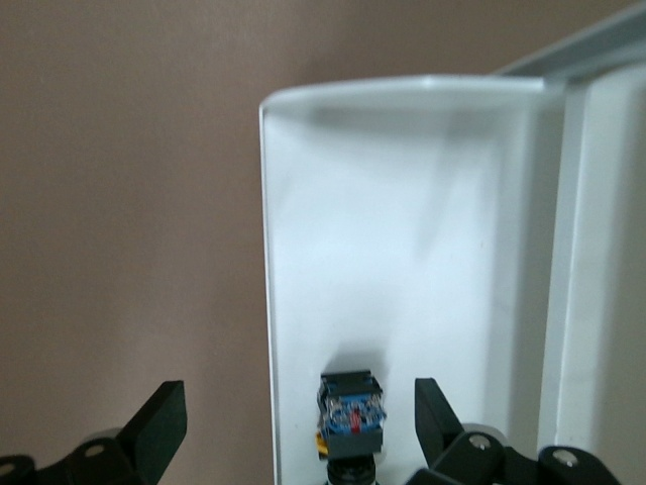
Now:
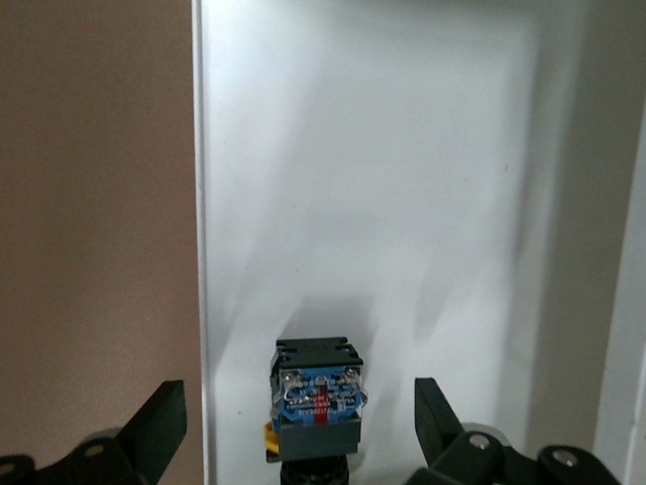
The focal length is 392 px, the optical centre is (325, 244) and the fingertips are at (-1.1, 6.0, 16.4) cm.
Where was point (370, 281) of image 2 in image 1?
[386, 329]
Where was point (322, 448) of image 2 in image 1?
[356, 449]
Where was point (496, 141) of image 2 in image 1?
[473, 228]
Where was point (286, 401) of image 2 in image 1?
[332, 418]
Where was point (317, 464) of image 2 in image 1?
[353, 460]
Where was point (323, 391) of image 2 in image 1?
[356, 411]
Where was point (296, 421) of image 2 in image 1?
[339, 432]
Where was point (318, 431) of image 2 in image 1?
[354, 438]
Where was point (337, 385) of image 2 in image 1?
[365, 407]
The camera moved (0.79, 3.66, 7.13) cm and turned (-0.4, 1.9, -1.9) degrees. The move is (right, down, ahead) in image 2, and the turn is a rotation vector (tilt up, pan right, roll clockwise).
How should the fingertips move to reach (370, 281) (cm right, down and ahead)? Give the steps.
Match in image 1: (386, 329)
Lens distortion: small
Without the rotation = (386, 329) rotated by (0.4, -1.9, 1.9) degrees = (370, 328)
Disparity in y = 328 - 281 = 47 px
Pixels from centre = 328 - 244 = 84 px
Depth = (focal length · move down - pixels from centre · move ahead) / disparity = (392 · 3.66 - 84 · 7.13) / 47 = (1434.72 - 598.92) / 47 = 835.8 / 47 = 17.8 cm
Right of the camera = (x - centre x) · depth / focal length = (370 - 325) · 17.8 / 392 = 2.0 cm
Down from the camera = (y - centre y) · depth / focal length = (281 - 244) · 17.8 / 392 = 1.7 cm
Offset = (right, down, depth) - fingertips = (2.0, 1.7, 17.8) - (-1.1, 6.0, 16.4) = (3.1, -4.3, 1.4) cm
If I closed now, would that point be between the fingertips? no
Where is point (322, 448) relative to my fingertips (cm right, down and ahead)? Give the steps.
Match in image 1: (356, 449)
Lens distortion: small, but the shift is too small to rely on once the turn is undone
Depth ≈ 15.1 cm
Right of the camera = (x - centre x) · depth / focal length = (322 - 325) · 15.1 / 392 = -0.1 cm
Down from the camera = (y - centre y) · depth / focal length = (448 - 244) · 15.1 / 392 = 7.9 cm
Offset = (right, down, depth) - fingertips = (-0.1, 7.9, 15.1) - (-1.1, 6.0, 16.4) = (1.0, 1.9, -1.3) cm
If I closed now, would that point be between the fingertips? no
